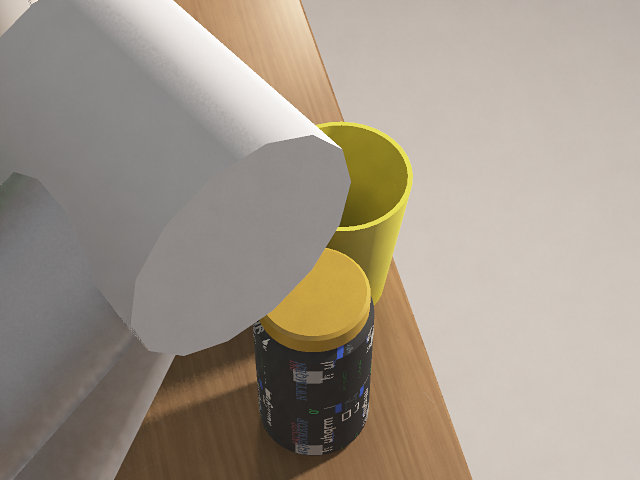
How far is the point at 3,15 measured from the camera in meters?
0.901

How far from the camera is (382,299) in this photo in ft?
2.763

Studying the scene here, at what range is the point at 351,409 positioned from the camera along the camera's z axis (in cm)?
73.7

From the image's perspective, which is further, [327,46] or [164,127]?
[327,46]

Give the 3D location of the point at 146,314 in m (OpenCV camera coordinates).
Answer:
(-0.056, 0.024, 0.403)

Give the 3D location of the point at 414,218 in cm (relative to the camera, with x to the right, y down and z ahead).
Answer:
(13.1, -3.0, 174.4)

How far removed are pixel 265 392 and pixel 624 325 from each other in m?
1.000

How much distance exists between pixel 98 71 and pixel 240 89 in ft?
0.152

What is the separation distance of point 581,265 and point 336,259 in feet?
3.462

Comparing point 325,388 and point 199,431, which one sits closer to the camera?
point 325,388

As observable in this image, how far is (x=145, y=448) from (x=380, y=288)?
0.183m

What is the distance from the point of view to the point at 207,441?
2.551ft

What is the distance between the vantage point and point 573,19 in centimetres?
198.7

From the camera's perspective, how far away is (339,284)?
688 mm

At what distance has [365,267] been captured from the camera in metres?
0.779

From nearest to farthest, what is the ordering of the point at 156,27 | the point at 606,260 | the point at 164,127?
the point at 164,127 → the point at 156,27 → the point at 606,260

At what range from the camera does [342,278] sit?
690 mm
